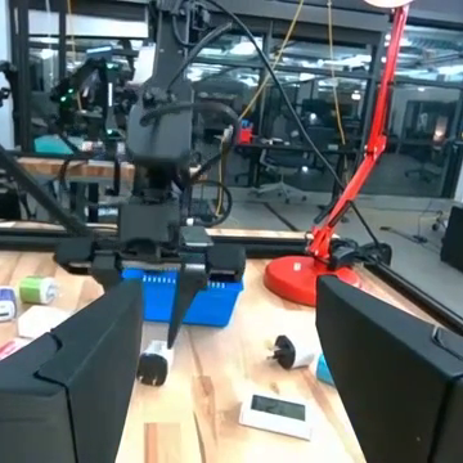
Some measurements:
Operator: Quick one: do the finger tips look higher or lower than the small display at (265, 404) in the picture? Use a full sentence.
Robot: In the picture, the finger tips appear higher than the small display at (265, 404).
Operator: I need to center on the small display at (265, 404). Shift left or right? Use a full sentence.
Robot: The lateral correction needed for the small display at (265, 404) is to the right.
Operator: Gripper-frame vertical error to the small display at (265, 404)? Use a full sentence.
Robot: In the tool frame, the up-or-down offset from the tool line to the small display at (265, 404) is 21.9 cm down.
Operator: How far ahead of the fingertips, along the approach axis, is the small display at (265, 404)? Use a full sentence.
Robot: The axial distance from the jaws to the small display at (265, 404) is 19.3 cm.
